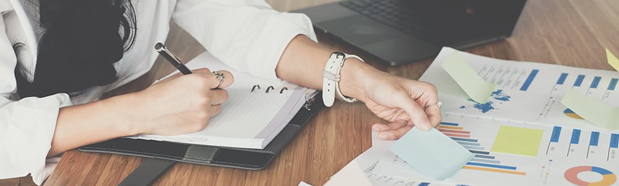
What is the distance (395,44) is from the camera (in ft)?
4.14

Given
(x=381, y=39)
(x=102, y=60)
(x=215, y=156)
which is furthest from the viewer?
(x=381, y=39)

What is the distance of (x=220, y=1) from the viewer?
1.24 meters

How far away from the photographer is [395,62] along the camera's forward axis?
119 cm

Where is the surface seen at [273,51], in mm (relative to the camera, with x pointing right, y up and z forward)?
(-66, 75, 1145)

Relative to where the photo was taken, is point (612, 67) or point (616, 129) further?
point (612, 67)

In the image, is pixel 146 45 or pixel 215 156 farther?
pixel 146 45

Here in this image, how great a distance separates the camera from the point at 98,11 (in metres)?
1.02

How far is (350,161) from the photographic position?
892 millimetres

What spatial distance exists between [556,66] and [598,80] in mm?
85

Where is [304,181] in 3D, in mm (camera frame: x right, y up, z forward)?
(-7, -120, 854)

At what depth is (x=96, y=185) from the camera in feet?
2.84

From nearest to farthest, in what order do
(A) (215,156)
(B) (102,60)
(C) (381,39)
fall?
(A) (215,156)
(B) (102,60)
(C) (381,39)

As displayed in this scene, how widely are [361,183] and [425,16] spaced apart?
69 centimetres

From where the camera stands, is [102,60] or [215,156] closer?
[215,156]

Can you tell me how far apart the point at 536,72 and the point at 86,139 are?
779 mm

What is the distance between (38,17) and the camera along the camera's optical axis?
1.01 m

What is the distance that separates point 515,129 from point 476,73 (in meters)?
0.18

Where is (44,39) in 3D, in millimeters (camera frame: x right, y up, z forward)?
(-419, 84, 996)

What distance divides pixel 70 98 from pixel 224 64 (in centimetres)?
28

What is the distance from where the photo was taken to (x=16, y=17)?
39.4 inches

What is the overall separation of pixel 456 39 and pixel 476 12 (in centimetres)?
14

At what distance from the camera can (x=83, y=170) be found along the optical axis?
0.90 m
